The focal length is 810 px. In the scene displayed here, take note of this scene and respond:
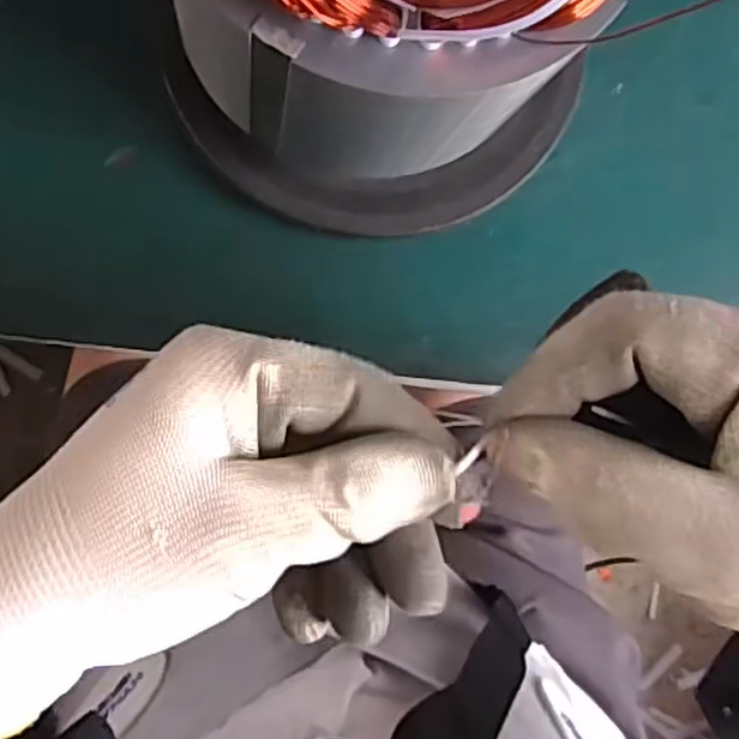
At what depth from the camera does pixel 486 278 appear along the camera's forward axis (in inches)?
14.58

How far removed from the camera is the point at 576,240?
15.08 inches

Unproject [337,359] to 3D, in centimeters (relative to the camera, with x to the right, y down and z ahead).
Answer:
(-0.9, -0.4, 21.4)

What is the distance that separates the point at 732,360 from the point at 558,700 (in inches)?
15.32

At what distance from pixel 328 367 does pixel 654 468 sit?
0.08 meters

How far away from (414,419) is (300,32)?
111mm

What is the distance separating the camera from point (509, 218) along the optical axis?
1.219 ft

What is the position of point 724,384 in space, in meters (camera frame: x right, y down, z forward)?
(0.080, 0.002, 0.189)

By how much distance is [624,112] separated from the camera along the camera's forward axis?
1.253 ft

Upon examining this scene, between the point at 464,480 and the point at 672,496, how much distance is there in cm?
4.9

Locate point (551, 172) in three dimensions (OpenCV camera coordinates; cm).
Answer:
(8.5, -9.5, 37.5)

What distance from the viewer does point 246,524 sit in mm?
189

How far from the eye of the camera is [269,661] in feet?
1.36

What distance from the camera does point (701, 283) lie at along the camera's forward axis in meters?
0.40

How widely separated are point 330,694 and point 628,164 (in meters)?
0.28

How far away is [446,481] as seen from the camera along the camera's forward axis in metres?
0.20

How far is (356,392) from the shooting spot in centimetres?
21.1
